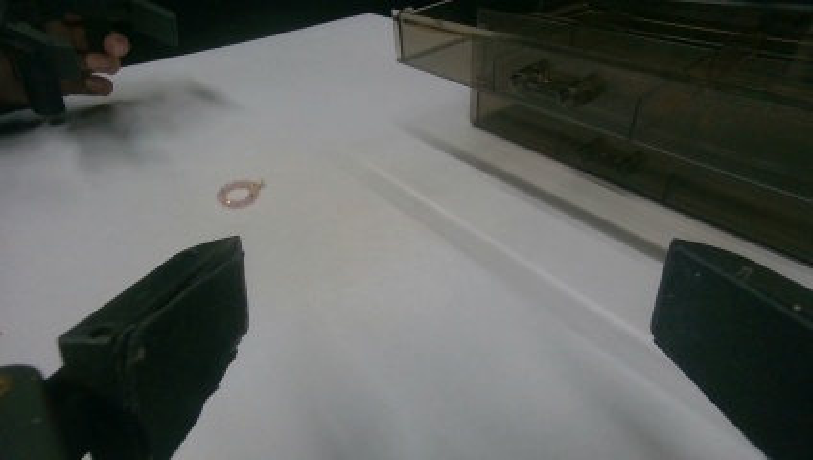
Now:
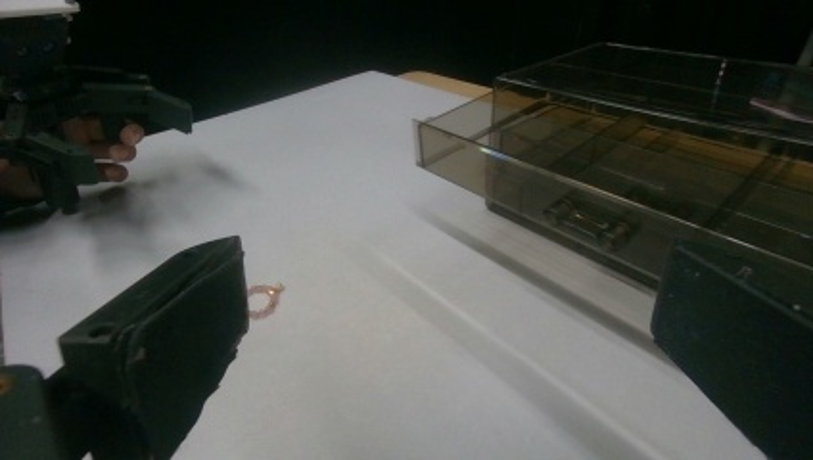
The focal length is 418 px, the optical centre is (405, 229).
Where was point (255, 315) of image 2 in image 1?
[233, 204]
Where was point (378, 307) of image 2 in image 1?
[356, 200]
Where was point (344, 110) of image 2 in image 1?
[336, 45]
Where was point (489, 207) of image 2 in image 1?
[474, 124]
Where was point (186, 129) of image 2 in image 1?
[171, 41]
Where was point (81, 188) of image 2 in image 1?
[67, 100]
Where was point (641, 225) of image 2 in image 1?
[605, 80]
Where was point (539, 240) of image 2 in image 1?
[519, 150]
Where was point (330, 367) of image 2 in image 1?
[305, 245]
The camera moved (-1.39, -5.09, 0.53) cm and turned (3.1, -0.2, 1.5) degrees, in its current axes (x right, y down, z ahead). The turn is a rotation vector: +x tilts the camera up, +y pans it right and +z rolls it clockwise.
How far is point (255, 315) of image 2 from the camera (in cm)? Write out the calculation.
In image 1: (233, 204)
Lens distortion: small
With the camera's turn undone = (233, 204) rotated by (-3.1, 0.2, -1.5) degrees = (235, 231)
Disparity in y = 231 - 315 = -84 px
Pixels from centre = 231 - 229 = 2 px
Depth = (focal length × move down - pixels from centre × move ahead) / disparity = (418 × (-5.09) - 2 × 0.53) / (-84) = (-2127.62 - 1.06) / (-84) = -2128.68 / (-84) = 25.3 cm
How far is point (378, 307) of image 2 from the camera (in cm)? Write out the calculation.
In image 1: (356, 200)
Lens distortion: small
With the camera's turn undone = (356, 200) rotated by (-3.1, 0.2, -1.5) degrees = (357, 224)
Disparity in y = 224 - 307 = -83 px
Pixels from centre = 224 - 229 = -5 px
Depth = (focal length × move down - pixels from centre × move ahead) / disparity = (418 × (-5.09) - (-5) × 0.53) / (-83) = (-2127.62 - (-2.65)) / (-83) = -2124.97 / (-83) = 25.6 cm
